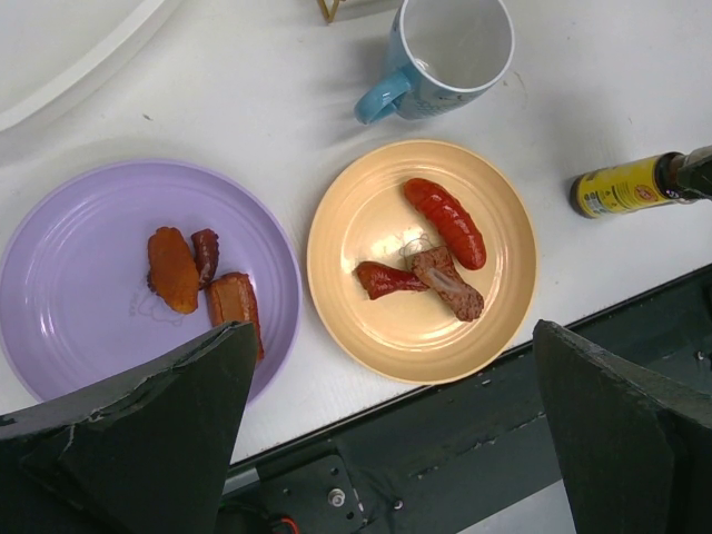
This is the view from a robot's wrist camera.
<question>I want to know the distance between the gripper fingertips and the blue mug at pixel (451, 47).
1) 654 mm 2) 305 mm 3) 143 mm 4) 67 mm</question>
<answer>2</answer>
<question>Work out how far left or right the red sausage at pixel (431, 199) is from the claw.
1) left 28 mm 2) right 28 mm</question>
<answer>2</answer>
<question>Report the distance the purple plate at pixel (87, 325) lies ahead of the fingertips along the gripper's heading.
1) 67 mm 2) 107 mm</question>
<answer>2</answer>
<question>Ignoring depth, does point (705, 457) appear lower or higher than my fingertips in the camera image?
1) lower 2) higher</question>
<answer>1</answer>
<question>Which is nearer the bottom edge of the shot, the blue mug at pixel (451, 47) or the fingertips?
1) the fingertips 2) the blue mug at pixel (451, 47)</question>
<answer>1</answer>
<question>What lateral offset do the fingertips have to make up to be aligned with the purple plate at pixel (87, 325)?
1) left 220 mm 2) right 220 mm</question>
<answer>1</answer>
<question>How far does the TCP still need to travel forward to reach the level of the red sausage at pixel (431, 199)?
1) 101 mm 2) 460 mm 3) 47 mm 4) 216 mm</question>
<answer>4</answer>
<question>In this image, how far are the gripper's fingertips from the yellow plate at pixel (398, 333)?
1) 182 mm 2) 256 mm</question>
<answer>2</answer>
